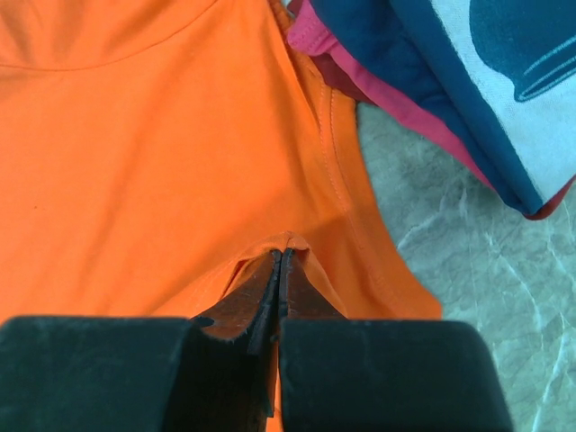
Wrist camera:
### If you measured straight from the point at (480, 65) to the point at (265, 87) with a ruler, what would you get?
Looks like 135 mm.

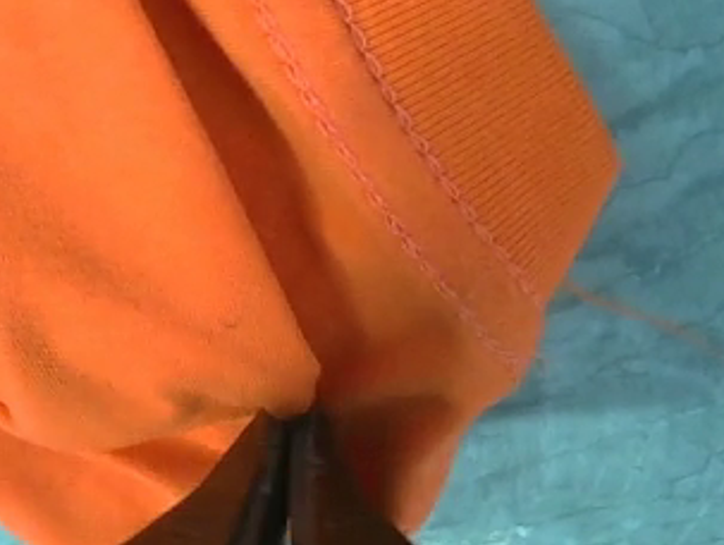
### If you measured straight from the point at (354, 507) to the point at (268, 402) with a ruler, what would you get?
Looks like 38 mm.

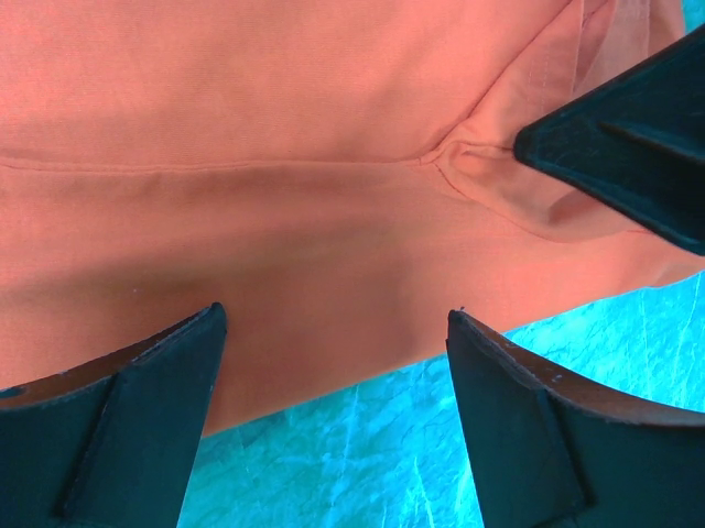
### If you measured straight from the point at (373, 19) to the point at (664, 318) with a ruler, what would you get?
Looks like 302 mm.

